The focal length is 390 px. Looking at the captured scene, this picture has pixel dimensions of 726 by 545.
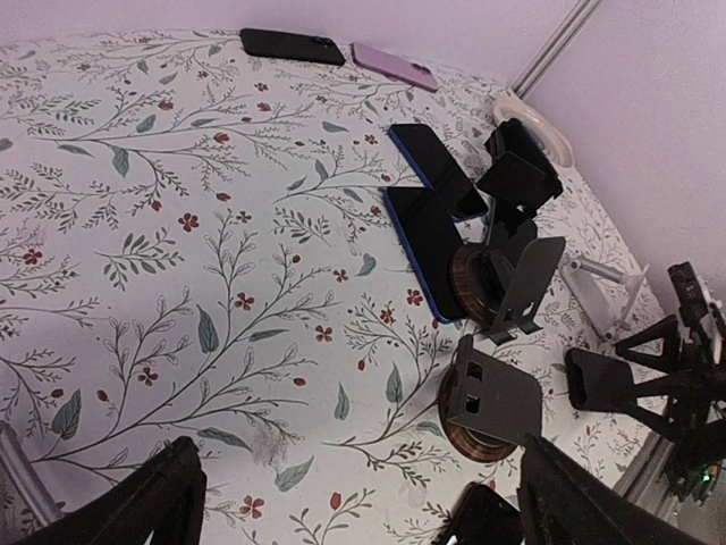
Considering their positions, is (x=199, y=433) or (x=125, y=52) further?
(x=125, y=52)

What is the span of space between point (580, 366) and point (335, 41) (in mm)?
565

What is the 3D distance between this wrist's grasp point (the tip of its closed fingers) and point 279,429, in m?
0.155

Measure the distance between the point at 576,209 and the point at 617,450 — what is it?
394 millimetres

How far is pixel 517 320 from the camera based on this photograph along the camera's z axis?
1.118ft

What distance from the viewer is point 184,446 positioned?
0.085 metres

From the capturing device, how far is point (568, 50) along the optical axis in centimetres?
66.4

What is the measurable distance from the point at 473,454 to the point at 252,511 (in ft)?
0.554

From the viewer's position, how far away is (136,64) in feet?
1.139

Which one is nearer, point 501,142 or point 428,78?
point 501,142

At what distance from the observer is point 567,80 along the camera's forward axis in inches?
26.96

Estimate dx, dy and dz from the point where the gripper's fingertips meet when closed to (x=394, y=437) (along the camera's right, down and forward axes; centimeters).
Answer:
(2.4, 7.0, 16.4)

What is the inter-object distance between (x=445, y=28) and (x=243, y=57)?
37.2cm

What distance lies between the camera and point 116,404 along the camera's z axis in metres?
0.194

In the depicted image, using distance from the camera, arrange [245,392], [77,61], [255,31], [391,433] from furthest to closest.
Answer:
[255,31], [77,61], [391,433], [245,392]

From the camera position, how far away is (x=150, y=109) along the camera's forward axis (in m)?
0.322

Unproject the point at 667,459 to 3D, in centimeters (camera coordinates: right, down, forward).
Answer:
(42.4, 26.4, 36.8)

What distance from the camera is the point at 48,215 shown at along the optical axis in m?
0.229

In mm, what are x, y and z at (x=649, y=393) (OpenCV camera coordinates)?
(250, 109, 257)

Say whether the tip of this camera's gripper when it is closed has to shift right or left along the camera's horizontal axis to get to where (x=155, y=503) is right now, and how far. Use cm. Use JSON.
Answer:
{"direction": "left", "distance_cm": 4.5}

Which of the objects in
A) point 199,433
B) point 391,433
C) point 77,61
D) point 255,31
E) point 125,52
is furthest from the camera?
point 255,31

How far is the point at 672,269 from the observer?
10.54 inches

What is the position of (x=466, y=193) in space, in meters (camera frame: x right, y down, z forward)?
(0.125, -0.086, 0.434)

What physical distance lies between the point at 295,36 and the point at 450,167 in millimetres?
296

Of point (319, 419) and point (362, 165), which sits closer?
point (319, 419)

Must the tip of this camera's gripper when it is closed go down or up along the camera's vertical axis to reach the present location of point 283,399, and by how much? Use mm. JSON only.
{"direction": "down", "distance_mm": 35}

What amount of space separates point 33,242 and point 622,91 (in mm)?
909
